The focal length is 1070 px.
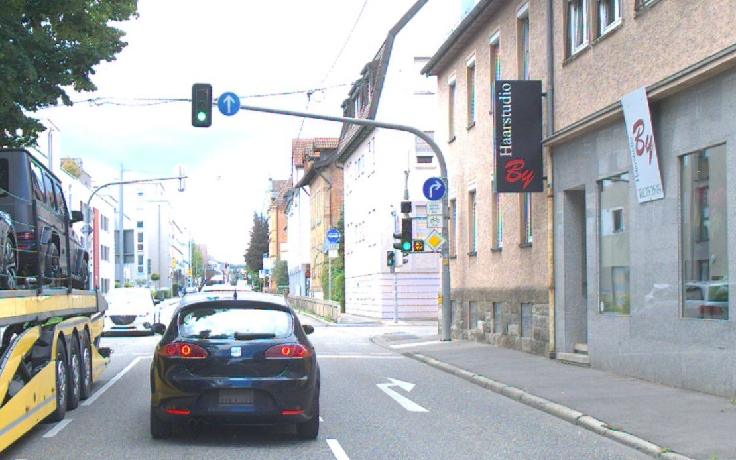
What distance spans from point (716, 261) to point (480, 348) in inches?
360

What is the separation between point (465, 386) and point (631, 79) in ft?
16.8

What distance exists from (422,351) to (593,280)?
6534 mm

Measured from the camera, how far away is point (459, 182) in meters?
28.5

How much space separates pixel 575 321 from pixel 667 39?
5.85 metres

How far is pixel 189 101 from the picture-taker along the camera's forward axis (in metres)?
27.2

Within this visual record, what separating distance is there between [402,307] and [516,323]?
799 inches

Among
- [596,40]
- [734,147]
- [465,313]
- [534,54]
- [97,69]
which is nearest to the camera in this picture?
[734,147]

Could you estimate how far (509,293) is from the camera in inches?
920

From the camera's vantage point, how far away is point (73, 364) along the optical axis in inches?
528

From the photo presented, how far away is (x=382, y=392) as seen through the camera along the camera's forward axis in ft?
52.1

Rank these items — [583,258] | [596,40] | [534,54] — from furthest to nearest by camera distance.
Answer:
1. [534,54]
2. [583,258]
3. [596,40]

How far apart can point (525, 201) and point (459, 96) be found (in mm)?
6602

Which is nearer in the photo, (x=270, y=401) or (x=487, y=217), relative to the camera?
(x=270, y=401)

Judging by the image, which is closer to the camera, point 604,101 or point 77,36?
point 604,101

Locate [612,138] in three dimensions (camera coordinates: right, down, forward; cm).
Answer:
(382, -137, 1733)

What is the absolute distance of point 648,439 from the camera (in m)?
10.8

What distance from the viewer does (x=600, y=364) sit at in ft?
58.5

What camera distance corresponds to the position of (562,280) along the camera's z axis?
19.8 m

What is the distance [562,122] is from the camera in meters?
19.9

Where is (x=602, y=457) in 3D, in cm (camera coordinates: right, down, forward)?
(217, 202, 1013)

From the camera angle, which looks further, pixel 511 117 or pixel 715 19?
pixel 511 117

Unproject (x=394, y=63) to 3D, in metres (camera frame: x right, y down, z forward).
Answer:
(1.04, -6.33, 43.45)
